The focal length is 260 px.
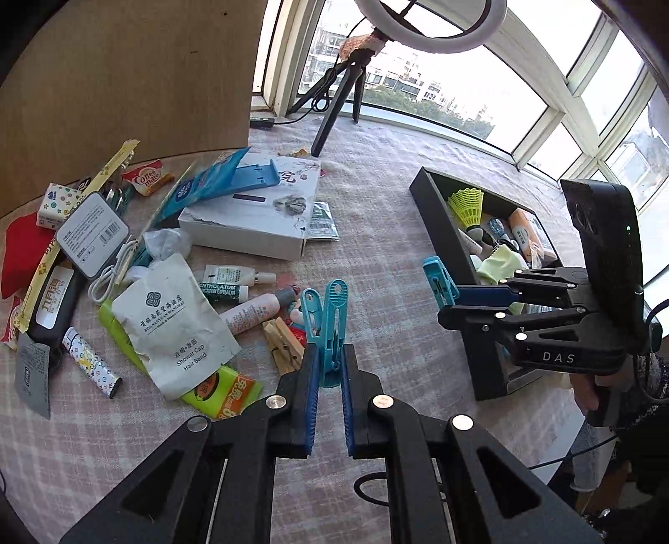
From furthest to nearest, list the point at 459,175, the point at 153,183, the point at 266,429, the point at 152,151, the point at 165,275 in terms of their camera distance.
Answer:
the point at 459,175 > the point at 152,151 > the point at 153,183 > the point at 165,275 > the point at 266,429

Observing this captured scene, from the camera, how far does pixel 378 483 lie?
169mm

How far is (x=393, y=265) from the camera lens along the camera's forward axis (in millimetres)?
286

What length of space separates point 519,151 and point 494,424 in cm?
96.4

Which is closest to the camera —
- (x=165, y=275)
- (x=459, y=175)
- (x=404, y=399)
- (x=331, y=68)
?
(x=165, y=275)

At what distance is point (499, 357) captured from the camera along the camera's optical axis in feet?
0.69

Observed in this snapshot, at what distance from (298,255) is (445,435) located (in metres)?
0.20

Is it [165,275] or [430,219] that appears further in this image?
[430,219]

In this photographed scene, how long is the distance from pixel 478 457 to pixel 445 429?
1.5 centimetres

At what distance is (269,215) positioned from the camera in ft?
0.71

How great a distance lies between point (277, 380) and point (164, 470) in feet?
0.50

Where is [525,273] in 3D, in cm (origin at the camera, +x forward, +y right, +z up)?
(17.7, 17.0, 0.9)

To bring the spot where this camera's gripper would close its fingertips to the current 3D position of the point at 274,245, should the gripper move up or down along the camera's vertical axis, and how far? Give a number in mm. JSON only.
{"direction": "up", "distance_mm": 68}

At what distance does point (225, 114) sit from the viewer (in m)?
0.27

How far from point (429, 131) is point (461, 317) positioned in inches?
22.54

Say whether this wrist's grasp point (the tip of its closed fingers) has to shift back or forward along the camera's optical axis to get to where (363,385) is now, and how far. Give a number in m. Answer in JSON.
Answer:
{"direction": "back", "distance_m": 0.039}

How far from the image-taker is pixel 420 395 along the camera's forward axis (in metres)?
0.22

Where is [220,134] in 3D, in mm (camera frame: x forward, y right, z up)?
(289, -153, 206)

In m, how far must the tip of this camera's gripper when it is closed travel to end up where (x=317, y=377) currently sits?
0.04

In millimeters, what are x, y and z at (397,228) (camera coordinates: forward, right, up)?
(319, 86, 72)

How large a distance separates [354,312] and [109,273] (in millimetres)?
242

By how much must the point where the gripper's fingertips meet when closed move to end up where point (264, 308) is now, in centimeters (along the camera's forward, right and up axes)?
(7.3, -5.3, 1.5)

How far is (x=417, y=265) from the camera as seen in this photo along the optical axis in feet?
0.98

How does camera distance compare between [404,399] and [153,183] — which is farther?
[153,183]

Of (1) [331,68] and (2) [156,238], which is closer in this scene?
(2) [156,238]

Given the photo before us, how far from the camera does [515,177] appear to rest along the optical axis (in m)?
0.65

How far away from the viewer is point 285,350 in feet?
0.64
